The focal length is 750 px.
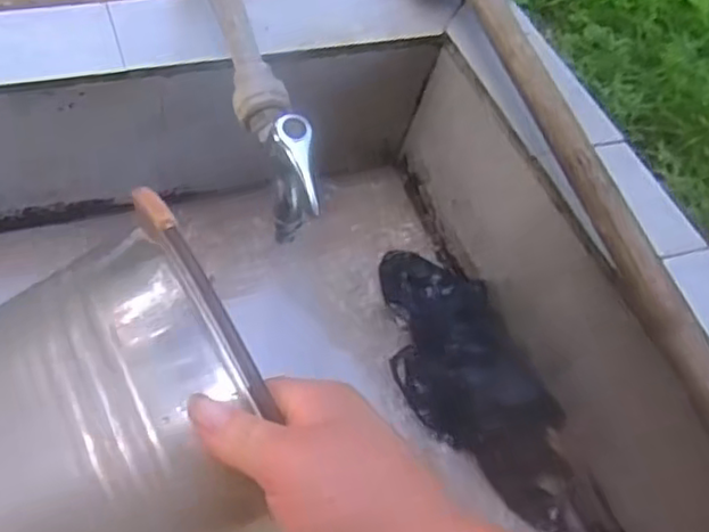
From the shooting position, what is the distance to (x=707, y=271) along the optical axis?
0.620 meters

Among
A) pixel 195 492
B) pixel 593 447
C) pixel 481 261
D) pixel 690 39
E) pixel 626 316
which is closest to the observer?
pixel 195 492

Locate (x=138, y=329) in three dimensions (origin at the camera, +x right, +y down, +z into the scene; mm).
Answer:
(-102, 30, 345)

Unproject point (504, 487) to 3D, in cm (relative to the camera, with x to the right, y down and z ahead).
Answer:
(12.4, 18.8, 68.1)

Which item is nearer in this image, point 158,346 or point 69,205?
point 158,346

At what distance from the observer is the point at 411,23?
732 millimetres

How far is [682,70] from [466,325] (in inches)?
59.61

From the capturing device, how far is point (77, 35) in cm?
63.0

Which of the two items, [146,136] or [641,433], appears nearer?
[641,433]

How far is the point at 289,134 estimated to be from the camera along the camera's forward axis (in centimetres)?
46.0

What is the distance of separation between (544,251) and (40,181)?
1.501 feet

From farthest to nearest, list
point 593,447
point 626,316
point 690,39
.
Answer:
1. point 690,39
2. point 593,447
3. point 626,316

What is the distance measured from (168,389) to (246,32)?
12.32 inches

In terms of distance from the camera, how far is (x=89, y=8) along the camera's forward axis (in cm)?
64.7

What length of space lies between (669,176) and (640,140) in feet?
0.415

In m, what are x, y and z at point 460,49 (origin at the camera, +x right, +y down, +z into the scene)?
(0.095, -0.201, 0.717)

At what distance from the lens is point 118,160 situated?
686 mm

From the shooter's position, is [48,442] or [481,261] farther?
[481,261]

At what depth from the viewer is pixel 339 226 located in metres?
0.804

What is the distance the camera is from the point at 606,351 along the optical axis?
634mm

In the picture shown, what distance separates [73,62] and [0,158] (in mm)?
113

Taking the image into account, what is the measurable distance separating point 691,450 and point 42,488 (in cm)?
44.6

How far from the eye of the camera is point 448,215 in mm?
793
